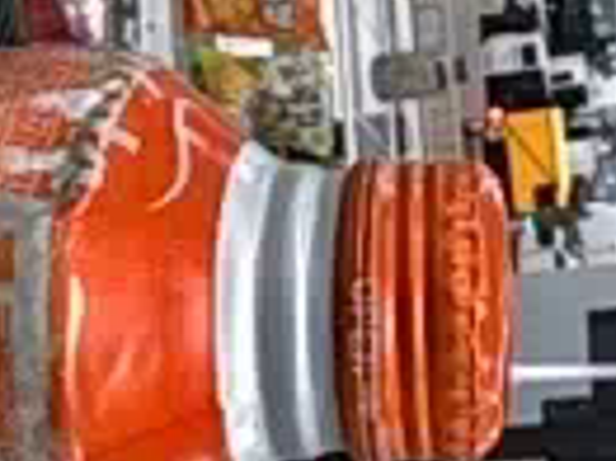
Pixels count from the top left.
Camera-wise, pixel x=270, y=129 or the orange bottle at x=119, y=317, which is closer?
The orange bottle at x=119, y=317
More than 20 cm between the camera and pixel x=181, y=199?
No
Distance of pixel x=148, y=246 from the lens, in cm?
11.8 cm
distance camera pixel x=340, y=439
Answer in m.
0.131 m
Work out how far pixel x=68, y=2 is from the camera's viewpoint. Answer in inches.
61.9 in
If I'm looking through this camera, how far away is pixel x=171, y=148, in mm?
124 mm
